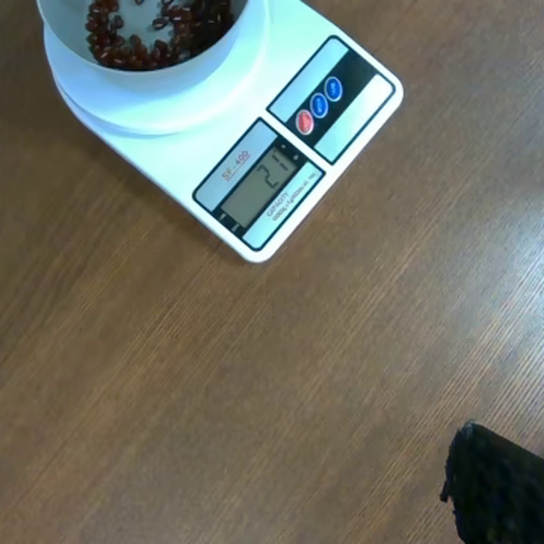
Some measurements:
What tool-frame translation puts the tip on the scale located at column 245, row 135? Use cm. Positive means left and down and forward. (-1.1, -1.4, 24.7)
